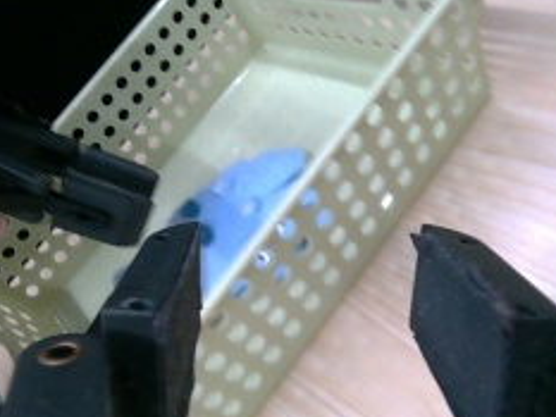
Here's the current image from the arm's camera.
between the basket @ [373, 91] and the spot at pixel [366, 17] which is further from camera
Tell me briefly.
The spot at pixel [366, 17].
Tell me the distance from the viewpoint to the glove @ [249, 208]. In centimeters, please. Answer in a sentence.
It's about 29.1 cm away.
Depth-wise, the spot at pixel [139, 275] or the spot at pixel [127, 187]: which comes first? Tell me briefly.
the spot at pixel [139, 275]
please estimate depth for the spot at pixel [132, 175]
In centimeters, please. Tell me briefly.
Maybe 25.7 cm.
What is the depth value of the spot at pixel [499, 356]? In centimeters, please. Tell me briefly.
Maybe 7.1 cm.
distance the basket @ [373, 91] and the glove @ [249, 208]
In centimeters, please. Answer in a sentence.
It comes to 11.2 cm.
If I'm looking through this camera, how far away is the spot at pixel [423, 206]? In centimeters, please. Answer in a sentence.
The spot at pixel [423, 206] sits about 26.4 cm away.
